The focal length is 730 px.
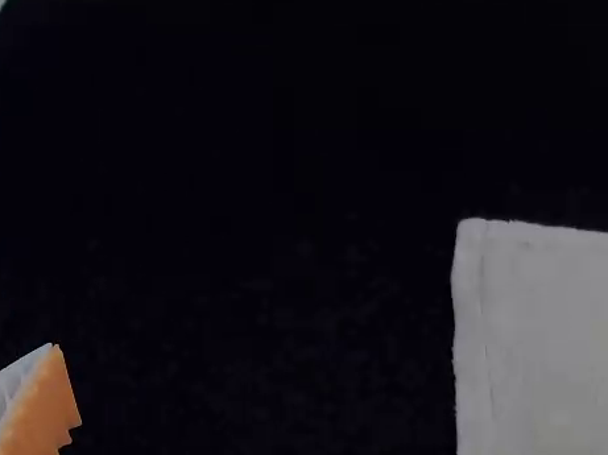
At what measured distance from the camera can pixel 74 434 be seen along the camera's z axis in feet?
0.857

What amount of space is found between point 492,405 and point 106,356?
0.505 ft

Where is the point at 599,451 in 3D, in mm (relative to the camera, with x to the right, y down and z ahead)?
(111, 85, 244)

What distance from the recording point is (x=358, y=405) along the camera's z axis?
26.4 cm

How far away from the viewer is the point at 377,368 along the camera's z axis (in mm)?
273

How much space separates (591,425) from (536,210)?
4.14 inches

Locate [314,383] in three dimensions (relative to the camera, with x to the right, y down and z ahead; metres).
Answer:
(0.004, 0.059, 0.271)

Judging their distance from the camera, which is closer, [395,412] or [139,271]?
[395,412]

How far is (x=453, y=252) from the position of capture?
0.304m

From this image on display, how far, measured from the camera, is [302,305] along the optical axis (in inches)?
11.50

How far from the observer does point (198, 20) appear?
41.3 centimetres

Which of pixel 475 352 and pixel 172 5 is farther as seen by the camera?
pixel 172 5

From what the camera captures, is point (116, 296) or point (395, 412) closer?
point (395, 412)

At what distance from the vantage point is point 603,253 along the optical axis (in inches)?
11.72

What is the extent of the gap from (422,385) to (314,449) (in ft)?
0.157

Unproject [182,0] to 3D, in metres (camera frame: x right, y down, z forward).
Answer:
(-0.078, -0.142, 0.428)

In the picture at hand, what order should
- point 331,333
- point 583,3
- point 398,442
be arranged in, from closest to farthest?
1. point 398,442
2. point 331,333
3. point 583,3

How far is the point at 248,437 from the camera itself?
0.259 m

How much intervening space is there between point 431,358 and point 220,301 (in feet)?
0.289

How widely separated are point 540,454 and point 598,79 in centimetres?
21.9

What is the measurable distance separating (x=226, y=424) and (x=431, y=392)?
0.257ft

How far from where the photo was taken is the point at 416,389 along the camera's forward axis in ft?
0.876

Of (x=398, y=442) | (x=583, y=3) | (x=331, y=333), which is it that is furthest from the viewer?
(x=583, y=3)
